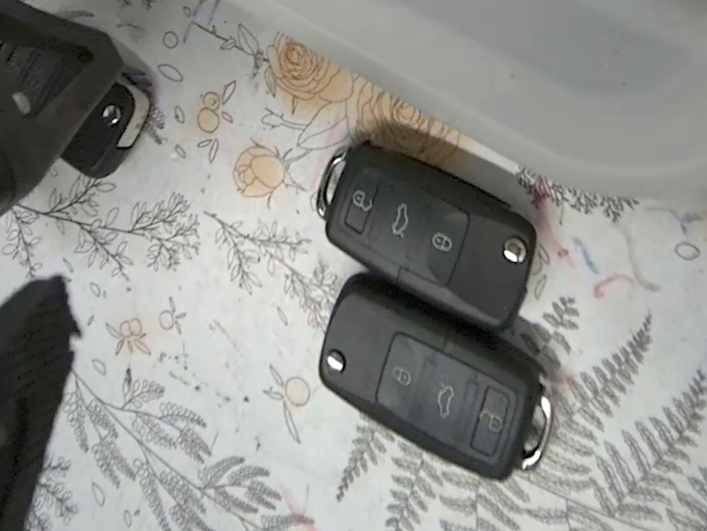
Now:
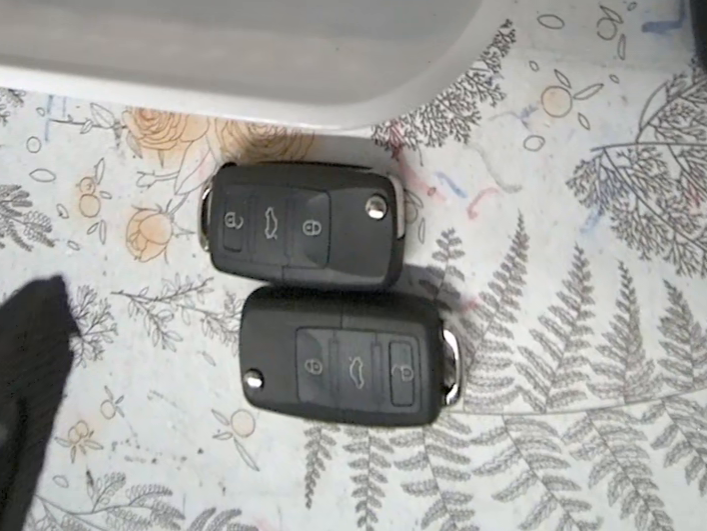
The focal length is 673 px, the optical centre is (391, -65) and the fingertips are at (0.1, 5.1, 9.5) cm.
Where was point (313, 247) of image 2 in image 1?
[437, 261]
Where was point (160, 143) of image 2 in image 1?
[297, 90]
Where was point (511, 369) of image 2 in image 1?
[591, 459]
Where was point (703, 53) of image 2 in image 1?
out of view
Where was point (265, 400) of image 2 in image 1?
[340, 385]
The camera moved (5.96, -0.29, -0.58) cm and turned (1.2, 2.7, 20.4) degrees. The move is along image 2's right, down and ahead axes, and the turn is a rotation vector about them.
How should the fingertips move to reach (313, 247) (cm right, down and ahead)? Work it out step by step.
Match in image 1: (437, 261)
Lens distortion: small
Corrected for the turn = (437, 261) rotated by (-1.2, -2.7, -20.4) degrees = (520, 245)
Shift in x = 520 − 313 = 207 px
Pixels from centre = 520 − 391 = 129 px
Depth = (focal length × move right − pixels from centre × move ahead) ÷ shift = (673 × 5.96 − 129 × (-0.58)) ÷ 207 = (4011.08 − (-74.82)) ÷ 207 = 4085.9 ÷ 207 = 19.7 cm
Right of the camera ≈ -2.3 cm
Down from the camera ≈ 8.5 cm
From the fingertips = (right, down, depth) − fingertips = (-2.3, 8.5, 19.7) − (0.1, 5.1, 9.5) = (-2.4, 3.4, 10.2) cm
Is that point where the fingertips would close? no
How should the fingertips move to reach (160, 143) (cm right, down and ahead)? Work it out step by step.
Match in image 1: (297, 90)
Lens distortion: small
Corrected for the turn = (297, 90) rotated by (-1.2, -2.7, -20.4) degrees = (328, 135)
Shift in x = 328 − 160 = 168 px
Pixels from centre = 328 − 391 = -63 px
Depth = (focal length × move right − pixels from centre × move ahead) ÷ shift = (673 × 5.96 − (-63) × (-0.58)) ÷ 168 = (4011.08 − 36.54) ÷ 168 = 3974.54 ÷ 168 = 23.7 cm
Right of the camera ≈ -8.1 cm
Down from the camera ≈ 6.8 cm
From the fingertips = (right, down, depth) − fingertips = (-8.1, 6.8, 23.7) − (0.1, 5.1, 9.5) = (-8.2, 1.7, 14.2) cm
Is that point where the fingertips would close? no
